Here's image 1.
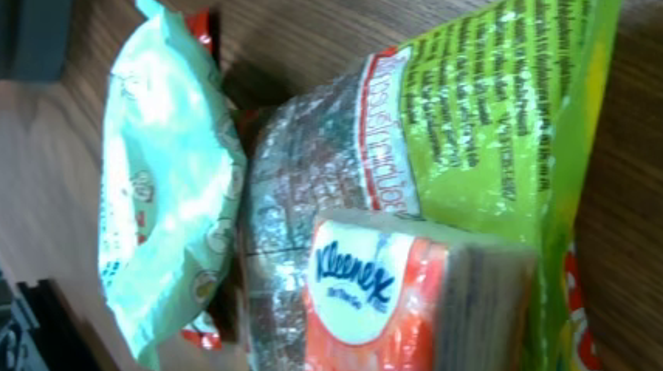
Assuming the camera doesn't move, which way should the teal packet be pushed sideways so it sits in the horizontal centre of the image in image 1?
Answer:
right
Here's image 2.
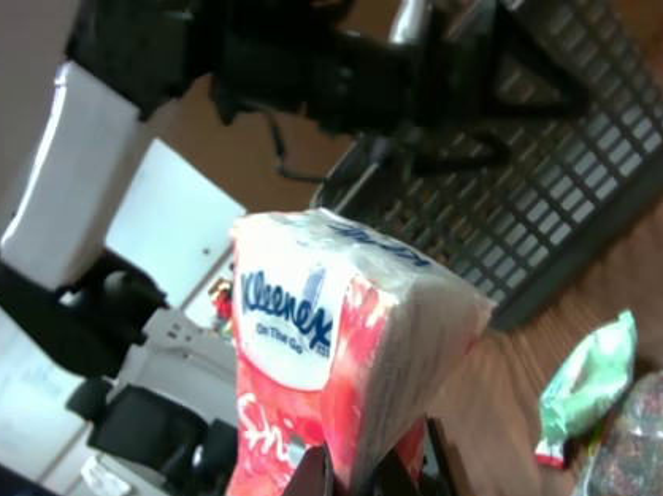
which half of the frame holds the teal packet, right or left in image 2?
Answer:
right
